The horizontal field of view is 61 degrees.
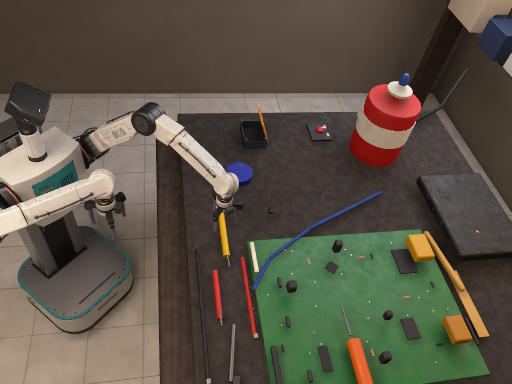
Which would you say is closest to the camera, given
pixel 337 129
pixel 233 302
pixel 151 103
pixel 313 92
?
pixel 151 103

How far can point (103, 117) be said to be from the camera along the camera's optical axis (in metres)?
3.603

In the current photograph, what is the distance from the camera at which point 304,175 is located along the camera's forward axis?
2.358 metres

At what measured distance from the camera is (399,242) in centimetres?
212.3

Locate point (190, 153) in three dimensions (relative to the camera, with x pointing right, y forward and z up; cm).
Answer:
(-25.0, 164.8, 14.7)

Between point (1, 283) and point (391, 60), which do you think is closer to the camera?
point (1, 283)

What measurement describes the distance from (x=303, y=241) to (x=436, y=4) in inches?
107.72

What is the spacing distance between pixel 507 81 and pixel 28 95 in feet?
11.272

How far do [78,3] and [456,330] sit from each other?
10.532 feet

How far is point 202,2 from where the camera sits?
3.316 metres

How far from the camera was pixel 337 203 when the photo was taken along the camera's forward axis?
7.400 ft

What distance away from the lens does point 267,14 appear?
3.474m

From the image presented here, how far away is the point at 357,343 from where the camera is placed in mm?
1698

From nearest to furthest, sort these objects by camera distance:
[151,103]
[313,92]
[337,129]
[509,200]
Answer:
[151,103] < [337,129] < [509,200] < [313,92]

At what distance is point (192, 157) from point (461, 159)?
1.753 m

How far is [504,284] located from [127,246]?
85.46 inches

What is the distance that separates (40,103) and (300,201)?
4.177ft

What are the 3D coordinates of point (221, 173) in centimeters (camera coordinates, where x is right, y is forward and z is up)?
(-13.5, 168.6, 7.2)

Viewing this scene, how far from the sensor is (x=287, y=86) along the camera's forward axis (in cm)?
405.7

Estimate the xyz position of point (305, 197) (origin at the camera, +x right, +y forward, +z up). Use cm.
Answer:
(25.8, 225.6, -2.9)

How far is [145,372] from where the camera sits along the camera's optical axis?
234.5 centimetres

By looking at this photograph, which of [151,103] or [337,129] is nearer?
[151,103]

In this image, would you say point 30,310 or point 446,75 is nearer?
point 30,310
